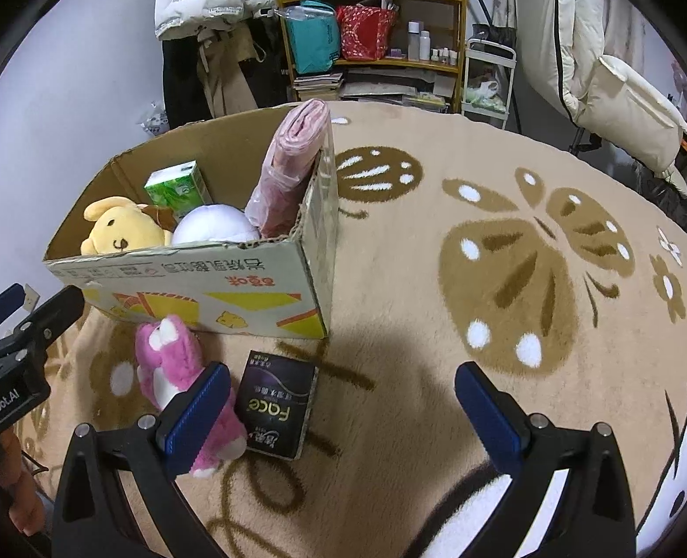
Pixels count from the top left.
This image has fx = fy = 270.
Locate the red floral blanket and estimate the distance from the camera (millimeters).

Not in this picture.

Judging from the image, how far is the spot at pixel [504, 216] from the yellow dog plush @ [121, 228]? No need to be exact.

349 mm.

Find the pink wrapped roll. Give the pixel, then the depth in millimeters.

[292, 171], 111 mm

Where in the image do you see a green tissue pack, and how far from the camera (in millimeters)?

[178, 188], 201 mm

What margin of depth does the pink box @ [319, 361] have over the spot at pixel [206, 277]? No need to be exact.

Not in view.

Compute the depth of the pink plush @ [182, 377] in camera coordinates. No need to be exact.

133 mm.

Is the spot at pixel [365, 393] nearer to the point the photo was taken from than the spot at pixel [238, 248]?

No.

